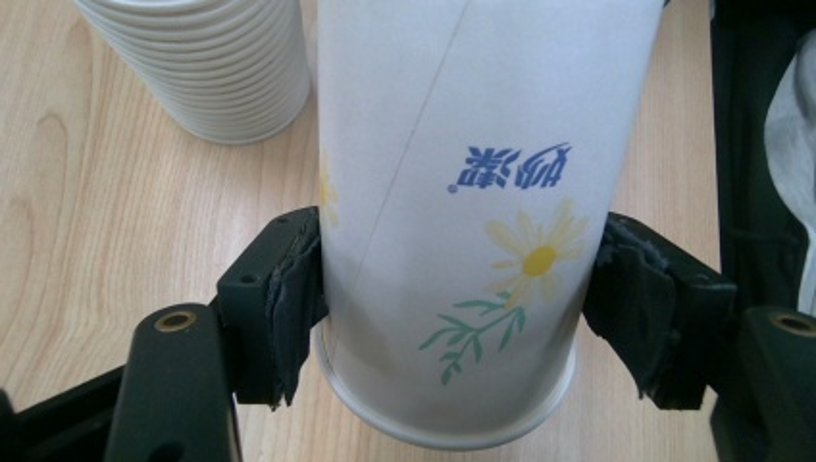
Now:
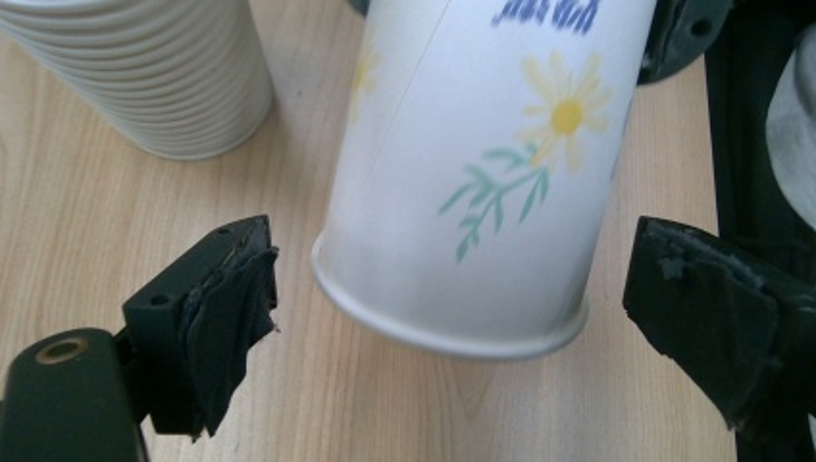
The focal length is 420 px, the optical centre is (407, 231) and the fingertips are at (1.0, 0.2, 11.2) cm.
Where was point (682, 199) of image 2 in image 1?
[686, 192]
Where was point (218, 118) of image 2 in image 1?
[264, 107]
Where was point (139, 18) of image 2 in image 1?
[217, 18]
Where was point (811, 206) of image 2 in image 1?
[801, 203]
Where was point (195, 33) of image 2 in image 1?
[259, 31]
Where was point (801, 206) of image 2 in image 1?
[792, 203]
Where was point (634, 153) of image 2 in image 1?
[642, 147]
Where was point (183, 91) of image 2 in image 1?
[239, 82]
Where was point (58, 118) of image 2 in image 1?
[113, 102]
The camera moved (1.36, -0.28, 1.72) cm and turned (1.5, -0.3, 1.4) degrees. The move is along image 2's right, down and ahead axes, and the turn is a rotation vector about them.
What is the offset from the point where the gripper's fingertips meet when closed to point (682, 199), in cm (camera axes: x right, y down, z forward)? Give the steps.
Match in image 1: (686, 192)
Lens distortion: small
With the camera's turn undone = (686, 192) rotated by (-1.5, 0.3, -1.4) degrees = (688, 196)
Shift in x = 688 - 682 = 6 px, too small to triangulate
Estimated depth ≈ 21.7 cm
Right of the camera = (x - centre x) · depth / focal length = (682 - 407) · 21.7 / 420 = 14.2 cm
Down from the camera = (y - centre y) · depth / focal length = (199 - 231) · 21.7 / 420 = -1.7 cm
From the fingertips = (right, down, depth) - fingertips = (14.2, -1.7, 21.7) - (1.0, 0.2, 11.2) = (13.2, -1.9, 10.5) cm
Between the fingers? no
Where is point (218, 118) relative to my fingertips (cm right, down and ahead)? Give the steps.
Match in image 1: (264, 107)
Lens distortion: small
With the camera's turn undone = (264, 107) rotated by (-1.5, 0.3, -1.4) degrees = (265, 123)
Shift in x = 265 - 218 = 47 px
Pixels from centre = 265 - 407 = -142 px
Depth = (focal length · move right - pixels from centre · move ahead) / shift = (420 · 1.36 - (-142) · 1.72) / 47 = (571.2 - (-244.24)) / 47 = 815.44 / 47 = 17.3 cm
Right of the camera = (x - centre x) · depth / focal length = (218 - 407) · 17.3 / 420 = -7.8 cm
Down from the camera = (y - centre y) · depth / focal length = (118 - 231) · 17.3 / 420 = -4.7 cm
From the fingertips = (right, down, depth) - fingertips = (-7.8, -4.7, 17.3) - (1.0, 0.2, 11.2) = (-8.8, -4.9, 6.1) cm
Between the fingers? no
